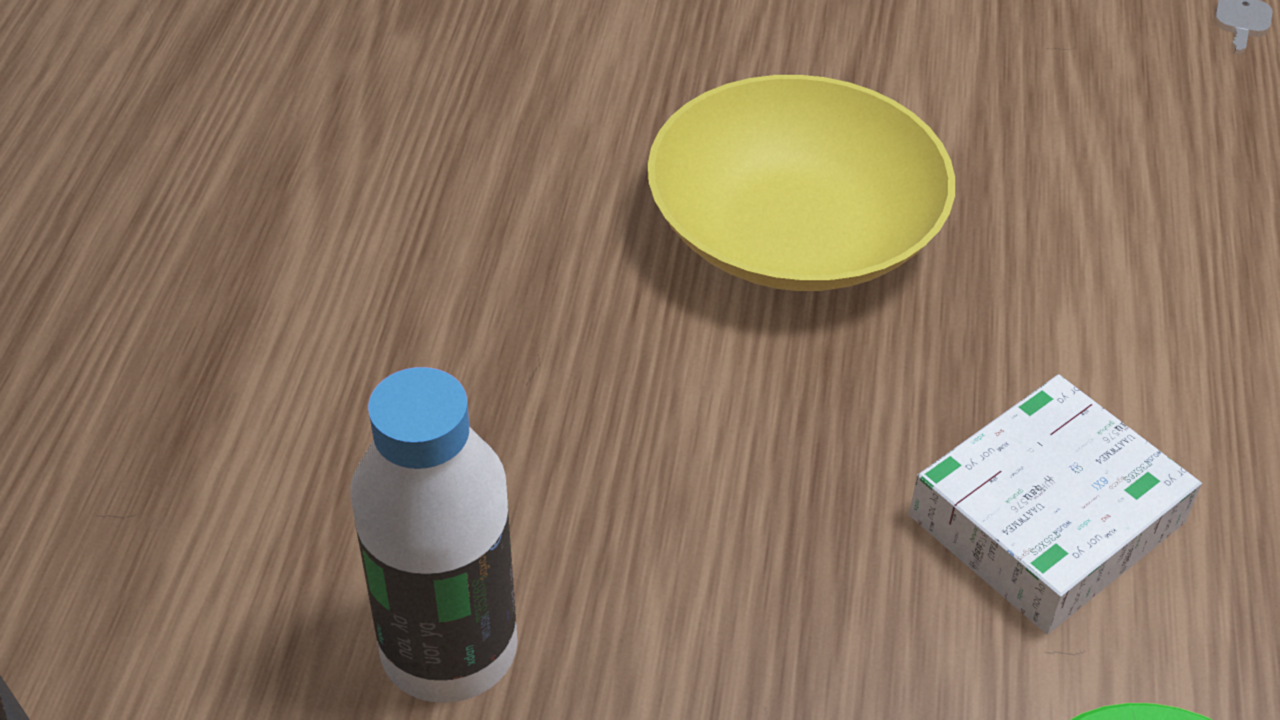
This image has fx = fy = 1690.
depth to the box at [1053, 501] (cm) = 62.9
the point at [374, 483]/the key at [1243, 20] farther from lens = key at [1243, 20]
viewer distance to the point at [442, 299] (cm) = 73.2
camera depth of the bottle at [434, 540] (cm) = 52.9
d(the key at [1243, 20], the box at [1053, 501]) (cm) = 36.4
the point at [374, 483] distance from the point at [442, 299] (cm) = 21.3
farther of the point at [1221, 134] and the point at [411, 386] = point at [1221, 134]
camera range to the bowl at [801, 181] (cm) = 78.0
